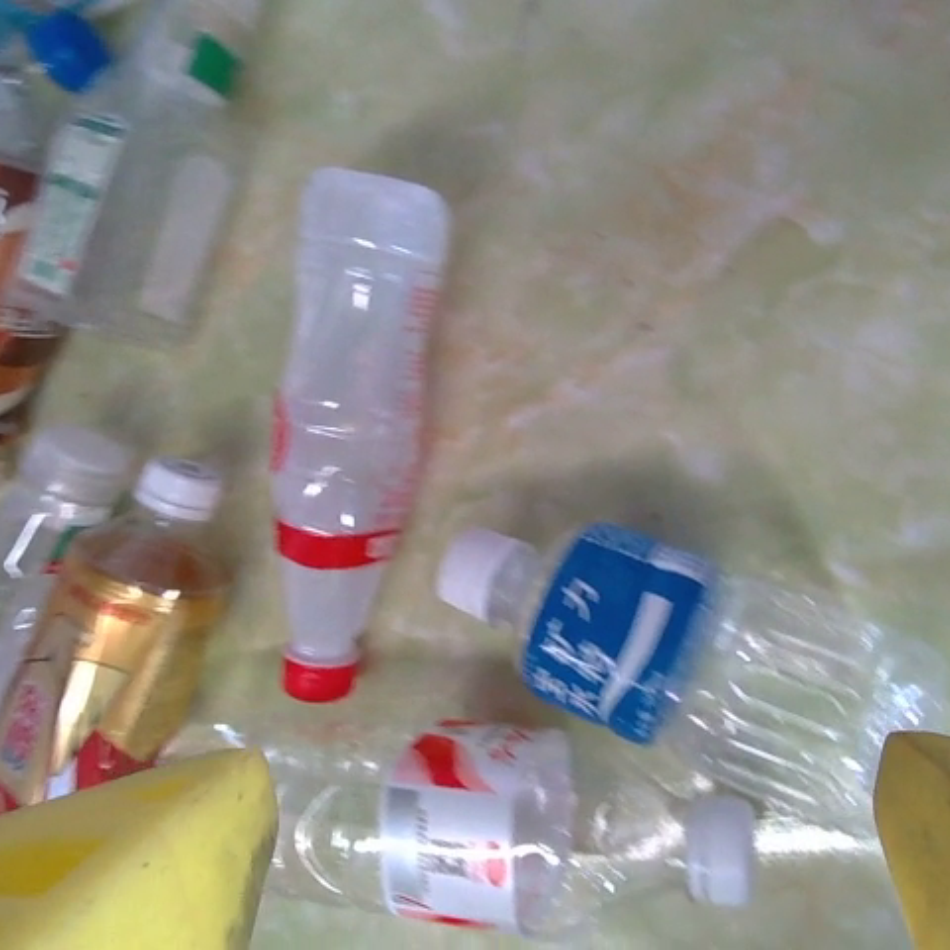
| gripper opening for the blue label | 4.7 cm |
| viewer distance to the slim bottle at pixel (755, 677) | 27.7 cm |
